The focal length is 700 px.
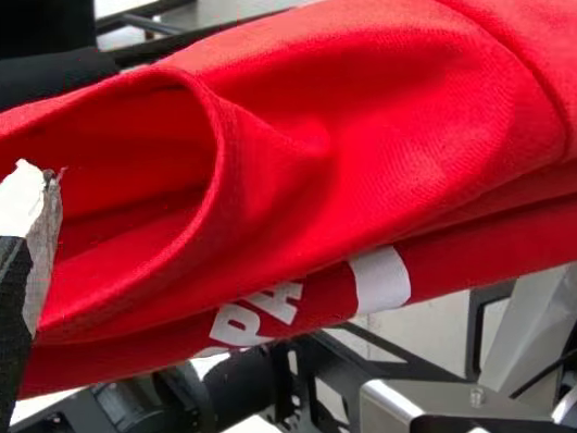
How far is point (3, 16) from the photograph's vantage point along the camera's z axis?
603 mm

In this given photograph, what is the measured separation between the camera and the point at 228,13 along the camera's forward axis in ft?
4.83

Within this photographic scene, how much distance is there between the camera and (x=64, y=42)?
0.66 meters

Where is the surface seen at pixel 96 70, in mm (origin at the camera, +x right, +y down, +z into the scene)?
(-171, -130, 619)

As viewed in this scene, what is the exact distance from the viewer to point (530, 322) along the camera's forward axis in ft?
2.13

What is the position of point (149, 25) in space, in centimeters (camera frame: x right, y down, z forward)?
(-30.0, -41.2, 150.7)

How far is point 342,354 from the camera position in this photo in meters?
0.54

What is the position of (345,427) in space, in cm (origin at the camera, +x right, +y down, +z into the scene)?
(4.5, 16.8, 56.3)

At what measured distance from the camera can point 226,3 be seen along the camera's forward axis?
1.47 meters

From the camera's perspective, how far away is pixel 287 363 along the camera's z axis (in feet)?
2.01

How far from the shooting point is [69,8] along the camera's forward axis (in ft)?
2.15

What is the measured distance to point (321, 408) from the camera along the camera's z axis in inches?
23.29
